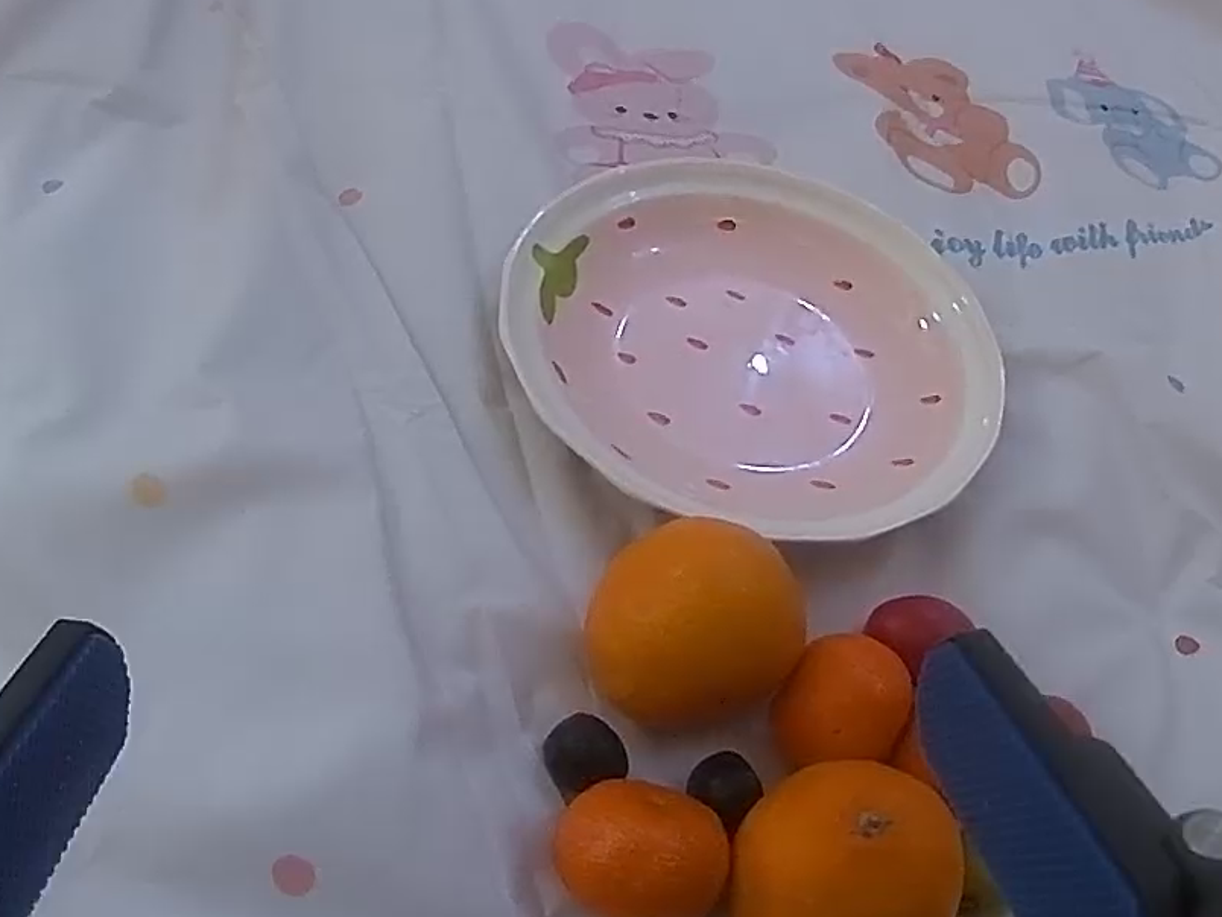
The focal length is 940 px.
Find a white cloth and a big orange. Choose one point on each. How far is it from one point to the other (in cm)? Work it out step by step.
White cloth: pixel (222, 120), depth ≈ 41.2 cm
Big orange: pixel (695, 628), depth ≈ 23.8 cm
Offset in the image plane ≈ 26.1 cm
Depth offset = 41.2 − 23.8 = 17.4 cm
Total distance = √(offset in the image plane² + depth offset²) = √(26.1² + 17.4²) = 31.4 cm
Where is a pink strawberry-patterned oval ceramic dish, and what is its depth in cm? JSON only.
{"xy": [728, 333], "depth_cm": 37.5}
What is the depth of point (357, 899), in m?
0.199
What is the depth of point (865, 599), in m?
0.289
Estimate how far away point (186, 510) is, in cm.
26.8
